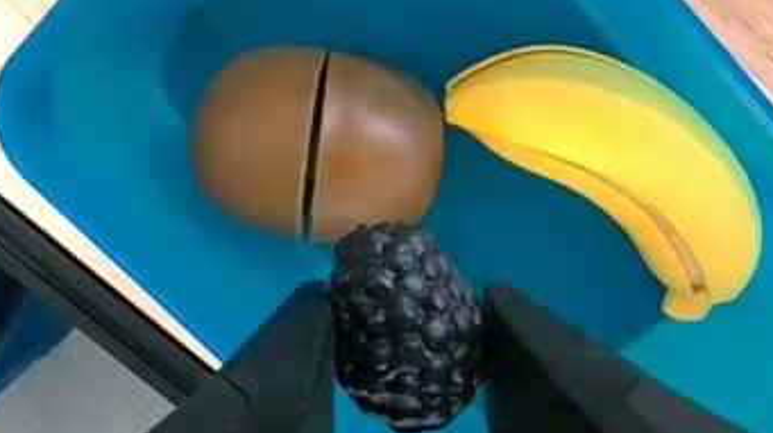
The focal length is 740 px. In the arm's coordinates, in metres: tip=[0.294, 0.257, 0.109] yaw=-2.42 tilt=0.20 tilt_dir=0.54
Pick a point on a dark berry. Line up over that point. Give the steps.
Dark berry: pixel (404, 313)
Where the gripper would land: (417, 312)
Gap right in the picture: about 0.000 m
Gap up in the picture: about 0.007 m
Picture right, in the arm's axes = (cos(yaw), sin(yaw)) = (cos(-2.42), sin(-2.42)) = (-0.751, -0.661)
Picture up, in the arm's axes = (-sin(yaw), cos(yaw)) = (0.661, -0.751)
Move = gap right * picture right + gap up * picture up = 0.000 * (-0.751, -0.661) + 0.007 * (0.661, -0.751) = (0.005, -0.005) m
Target = tip + move = (0.294, 0.257) + (0.005, -0.005) = (0.299, 0.252) m
Length of the move = sqrt(0.005^2 + (-0.005)^2) = 0.007 m
Lined up already (within 0.02 m)? 0.007 < 0.02, so yes
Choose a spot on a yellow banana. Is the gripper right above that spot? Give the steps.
Yellow banana: pixel (604, 166)
Where the gripper would land: (417, 312)
Gap right in the picture: about 0.037 m
Gap up in the picture: about 0.000 m
Picture right, in the arm's axes = (cos(yaw), sin(yaw)) = (cos(-2.42), sin(-2.42)) = (-0.751, -0.661)
Picture up, in the arm's axes = (-sin(yaw), cos(yaw)) = (0.661, -0.751)
Move = gap right * picture right + gap up * picture up = 0.037 * (-0.751, -0.661) + 0.000 * (0.661, -0.751) = (-0.028, -0.024) m
Target = tip + move = (0.294, 0.257) + (-0.028, -0.024) = (0.266, 0.233) m
Length of the move = sqrt((-0.028)^2 + (-0.024)^2) = 0.037 m
Lined up (within 0.02 m)? 0.037 >= 0.02, so no
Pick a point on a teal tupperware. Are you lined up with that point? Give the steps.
Teal tupperware: pixel (130, 32)
Where the gripper would land: (417, 312)
Gap right in the picture: about -0.086 m
Gap up in the picture: about 0.030 m
Picture right, in the arm's axes = (cos(yaw), sin(yaw)) = (cos(-2.42), sin(-2.42)) = (-0.751, -0.661)
Picture up, in the arm's axes = (-sin(yaw), cos(yaw)) = (0.661, -0.751)
Move = gap right * picture right + gap up * picture up = -0.086 * (-0.751, -0.661) + 0.030 * (0.661, -0.751) = (0.084, 0.034) m
Target = tip + move = (0.294, 0.257) + (0.084, 0.034) = (0.378, 0.291) m
Length of the move = sqrt(0.084^2 + 0.034^2) = 0.091 m
Lined up (within 0.02 m)? 0.091 >= 0.02, so no
